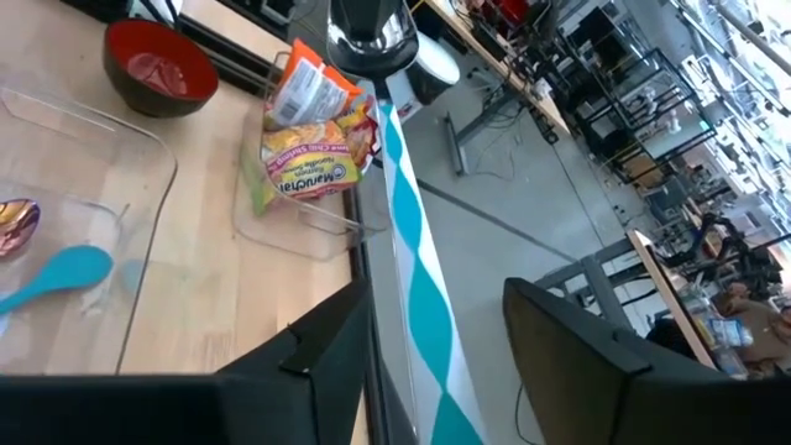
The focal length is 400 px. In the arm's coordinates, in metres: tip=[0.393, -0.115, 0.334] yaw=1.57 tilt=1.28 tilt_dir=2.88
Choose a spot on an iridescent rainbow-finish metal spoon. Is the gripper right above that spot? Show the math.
Iridescent rainbow-finish metal spoon: pixel (20, 211)
Where the gripper would land: below the picture
Error right in the picture ≈ -0.157 m
Error up in the picture ≈ 0.167 m
Picture right, in the arm's axes = (cos(yaw), sin(yaw)) = (cos(1.57), sin(1.57)) = (0.001, 1.000)
Picture up, in the arm's axes = (-sin(yaw), cos(yaw)) = (-1.000, 0.001)
Move = error right × picture right + error up × picture up = -0.157 × (0.001, 1.000) + 0.167 × (-1.000, 0.001) = (-0.167, -0.157) m
Goal = tip + move = (0.393, -0.115) + (-0.167, -0.157) = (0.226, -0.272) m
Length of the move = √((-0.167)² + (-0.157)²) = 0.229 m
Lined up (within 0.02 m)? 0.229 ≥ 0.02, so no
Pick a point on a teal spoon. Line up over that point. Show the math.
Teal spoon: pixel (76, 270)
Where the gripper would land: below the picture
Error right in the picture ≈ -0.103 m
Error up in the picture ≈ 0.144 m
Picture right, in the arm's axes = (cos(yaw), sin(yaw)) = (cos(1.57), sin(1.57)) = (0.001, 1.000)
Picture up, in the arm's axes = (-sin(yaw), cos(yaw)) = (-1.000, 0.001)
Move = error right × picture right + error up × picture up = -0.103 × (0.001, 1.000) + 0.144 × (-1.000, 0.001) = (-0.144, -0.103) m
Goal = tip + move = (0.393, -0.115) + (-0.144, -0.103) = (0.249, -0.218) m
Length of the move = √((-0.144)² + (-0.103)²) = 0.177 m
Lined up already (within 0.02 m)? 0.177 ≥ 0.02, so no
